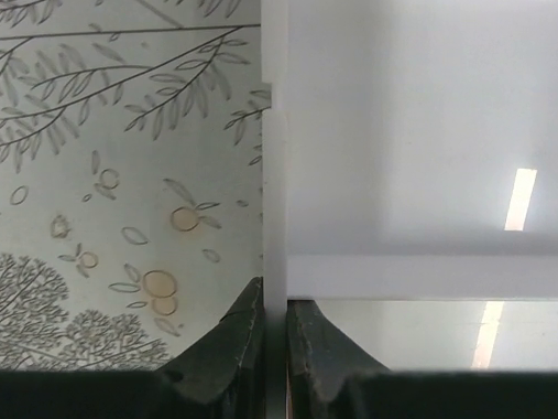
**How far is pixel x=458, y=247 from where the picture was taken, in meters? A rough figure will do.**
It's roughly 0.15m from the lens.

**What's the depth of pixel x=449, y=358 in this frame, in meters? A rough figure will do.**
Approximately 0.16m.

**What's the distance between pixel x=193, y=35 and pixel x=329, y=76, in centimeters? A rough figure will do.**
I get 4cm.

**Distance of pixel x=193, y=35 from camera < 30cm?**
Yes

